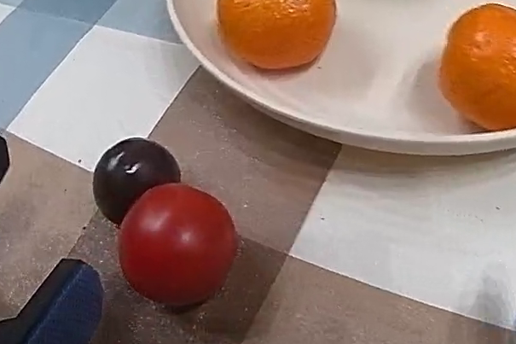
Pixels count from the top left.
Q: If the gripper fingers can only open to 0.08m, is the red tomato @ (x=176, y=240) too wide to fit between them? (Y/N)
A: N
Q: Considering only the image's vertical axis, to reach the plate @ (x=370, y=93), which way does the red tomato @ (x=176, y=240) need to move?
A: up
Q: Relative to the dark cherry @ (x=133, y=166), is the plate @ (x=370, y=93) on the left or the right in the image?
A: right
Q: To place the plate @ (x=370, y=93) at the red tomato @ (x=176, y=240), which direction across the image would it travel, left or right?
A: left
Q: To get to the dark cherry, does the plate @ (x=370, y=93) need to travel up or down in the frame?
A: down
